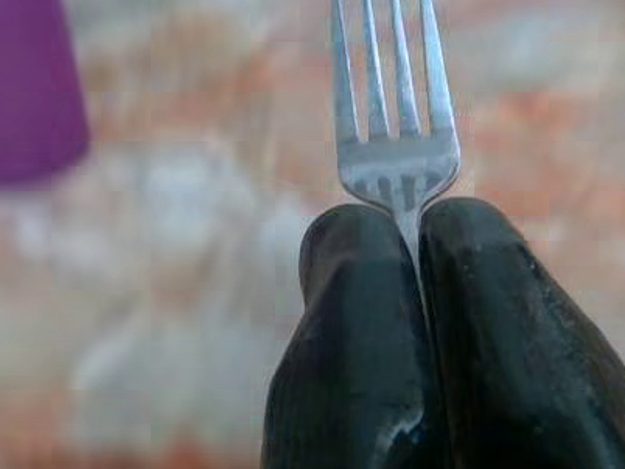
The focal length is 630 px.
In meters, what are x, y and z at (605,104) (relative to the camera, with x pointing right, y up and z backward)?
(0.125, 0.056, -0.258)

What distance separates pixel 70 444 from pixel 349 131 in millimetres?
102

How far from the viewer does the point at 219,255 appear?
0.673 feet

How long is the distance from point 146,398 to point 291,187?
9.9cm

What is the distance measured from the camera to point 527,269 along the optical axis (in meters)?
0.070

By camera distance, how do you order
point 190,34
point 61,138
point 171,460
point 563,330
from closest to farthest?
point 563,330 < point 171,460 < point 61,138 < point 190,34

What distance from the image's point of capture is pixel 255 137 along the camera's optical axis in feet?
0.861

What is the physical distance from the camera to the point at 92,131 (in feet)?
0.921

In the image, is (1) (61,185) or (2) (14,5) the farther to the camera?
(1) (61,185)

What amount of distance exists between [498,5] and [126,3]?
0.238 metres

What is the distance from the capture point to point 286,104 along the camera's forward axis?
0.930 ft

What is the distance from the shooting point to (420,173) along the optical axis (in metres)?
0.110

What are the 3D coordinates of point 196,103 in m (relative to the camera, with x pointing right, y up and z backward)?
(-0.053, 0.061, -0.293)

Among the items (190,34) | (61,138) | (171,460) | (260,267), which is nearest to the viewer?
(171,460)

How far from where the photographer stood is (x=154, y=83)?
315 mm

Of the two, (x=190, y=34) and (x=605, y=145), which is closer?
(x=605, y=145)

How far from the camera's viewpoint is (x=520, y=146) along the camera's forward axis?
0.238m

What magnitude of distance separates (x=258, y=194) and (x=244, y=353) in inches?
2.99

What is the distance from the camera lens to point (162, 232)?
0.218 meters

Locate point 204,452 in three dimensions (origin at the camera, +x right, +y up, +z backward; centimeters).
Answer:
(-2.5, -5.2, -14.6)

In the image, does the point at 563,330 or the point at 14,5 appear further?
the point at 14,5

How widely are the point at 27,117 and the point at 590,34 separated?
0.271 meters
